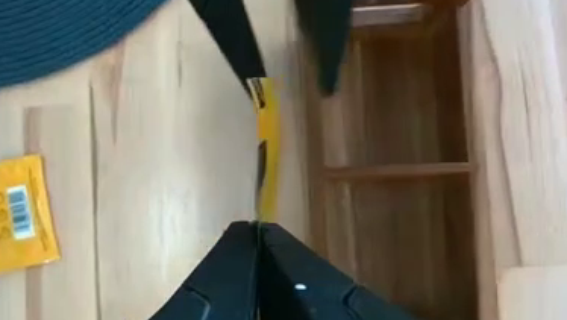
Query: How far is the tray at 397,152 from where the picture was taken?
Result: roughly 27.7 cm
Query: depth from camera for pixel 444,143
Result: roughly 27.2 cm
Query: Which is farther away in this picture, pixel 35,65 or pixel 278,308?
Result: pixel 35,65
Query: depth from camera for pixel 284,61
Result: roughly 28.8 cm
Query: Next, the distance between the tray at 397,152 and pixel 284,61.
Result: roughly 8.1 cm
